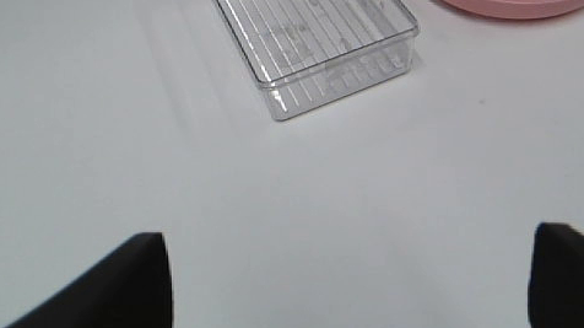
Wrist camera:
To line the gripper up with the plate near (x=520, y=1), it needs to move 6 inches to the right.
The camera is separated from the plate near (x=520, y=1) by 20 inches.
